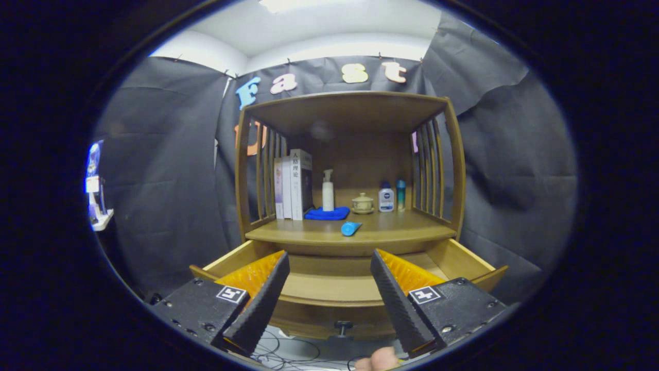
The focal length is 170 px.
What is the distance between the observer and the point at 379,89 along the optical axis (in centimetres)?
92.8

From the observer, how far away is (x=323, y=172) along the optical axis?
2.233ft

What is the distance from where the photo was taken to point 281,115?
1.421ft

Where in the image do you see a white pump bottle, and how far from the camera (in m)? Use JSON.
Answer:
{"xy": [328, 191], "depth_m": 0.642}

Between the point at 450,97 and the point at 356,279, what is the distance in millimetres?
1222

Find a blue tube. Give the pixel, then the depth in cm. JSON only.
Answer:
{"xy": [351, 229], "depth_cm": 36.5}

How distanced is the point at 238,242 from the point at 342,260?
3.151ft

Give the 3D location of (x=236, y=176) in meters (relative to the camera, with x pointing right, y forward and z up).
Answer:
(-0.234, 0.347, 0.031)

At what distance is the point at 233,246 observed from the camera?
1004 millimetres

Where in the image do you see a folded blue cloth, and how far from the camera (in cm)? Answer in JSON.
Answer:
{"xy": [322, 215], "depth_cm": 54.8}

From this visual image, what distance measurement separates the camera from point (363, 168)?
0.66 m

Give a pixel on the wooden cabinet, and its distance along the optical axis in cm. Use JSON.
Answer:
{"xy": [350, 111], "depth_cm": 43.2}

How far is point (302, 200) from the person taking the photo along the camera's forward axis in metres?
0.55

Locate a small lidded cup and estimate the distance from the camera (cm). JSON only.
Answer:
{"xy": [363, 203], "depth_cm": 59.4}

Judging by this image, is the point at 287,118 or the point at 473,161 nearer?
the point at 287,118

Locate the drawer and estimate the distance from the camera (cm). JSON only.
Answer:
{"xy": [329, 288], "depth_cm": 30.2}

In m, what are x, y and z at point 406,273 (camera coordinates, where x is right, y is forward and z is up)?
(0.052, 0.095, -0.070)

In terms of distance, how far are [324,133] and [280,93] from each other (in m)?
0.78

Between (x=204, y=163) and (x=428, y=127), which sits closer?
(x=428, y=127)

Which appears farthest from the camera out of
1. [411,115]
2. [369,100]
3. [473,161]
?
[473,161]

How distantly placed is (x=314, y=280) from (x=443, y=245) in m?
0.34

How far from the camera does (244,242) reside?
0.35 metres

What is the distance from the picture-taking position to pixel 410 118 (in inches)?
17.80
